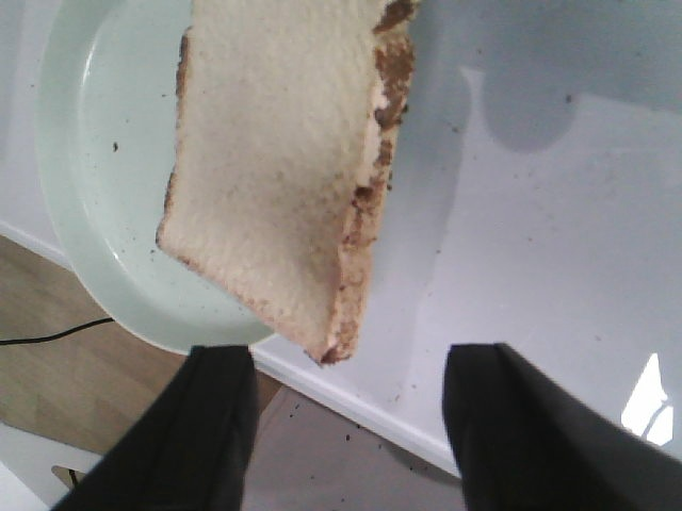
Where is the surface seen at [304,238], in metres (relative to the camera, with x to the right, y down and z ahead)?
(-0.011, -0.001, 0.174)

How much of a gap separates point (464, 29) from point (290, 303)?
11.3 cm

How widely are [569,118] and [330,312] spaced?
0.100 meters

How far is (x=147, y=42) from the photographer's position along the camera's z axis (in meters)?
0.245

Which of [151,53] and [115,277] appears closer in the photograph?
[151,53]

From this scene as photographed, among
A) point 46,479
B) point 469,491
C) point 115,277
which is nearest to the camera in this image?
point 469,491

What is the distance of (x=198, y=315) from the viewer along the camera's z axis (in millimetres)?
249

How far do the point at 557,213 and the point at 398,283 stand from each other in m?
0.064

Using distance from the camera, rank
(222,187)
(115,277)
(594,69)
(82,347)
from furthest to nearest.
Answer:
(82,347), (115,277), (222,187), (594,69)

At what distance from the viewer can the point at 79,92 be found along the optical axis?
0.877ft

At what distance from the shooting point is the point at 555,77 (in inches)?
6.80

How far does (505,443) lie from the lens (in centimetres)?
8.5

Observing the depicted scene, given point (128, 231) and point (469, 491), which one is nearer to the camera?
point (469, 491)

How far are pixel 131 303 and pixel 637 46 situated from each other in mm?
234

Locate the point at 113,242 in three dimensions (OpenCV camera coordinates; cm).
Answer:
(-11.6, 0.0, 27.3)

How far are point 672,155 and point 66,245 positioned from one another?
26.1 centimetres

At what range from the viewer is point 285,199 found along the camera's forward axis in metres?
0.178

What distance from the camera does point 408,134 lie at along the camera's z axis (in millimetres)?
197

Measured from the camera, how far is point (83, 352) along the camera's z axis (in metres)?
1.486

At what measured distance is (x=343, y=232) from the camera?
0.532 feet

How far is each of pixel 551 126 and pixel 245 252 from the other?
115 mm

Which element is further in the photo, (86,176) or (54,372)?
(54,372)

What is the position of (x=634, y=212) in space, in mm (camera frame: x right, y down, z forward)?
(93, -10, 167)
